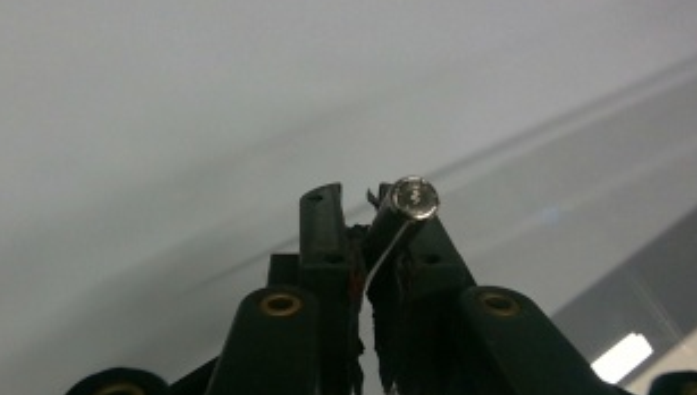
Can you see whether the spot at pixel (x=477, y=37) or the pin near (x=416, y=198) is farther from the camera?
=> the spot at pixel (x=477, y=37)
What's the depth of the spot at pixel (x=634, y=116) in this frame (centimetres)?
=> about 23.1 cm
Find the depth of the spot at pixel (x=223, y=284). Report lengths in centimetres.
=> about 15.9 cm
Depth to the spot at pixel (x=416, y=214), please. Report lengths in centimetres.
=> about 8.3 cm
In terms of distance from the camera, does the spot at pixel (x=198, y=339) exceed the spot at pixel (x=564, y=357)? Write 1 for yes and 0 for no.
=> 1
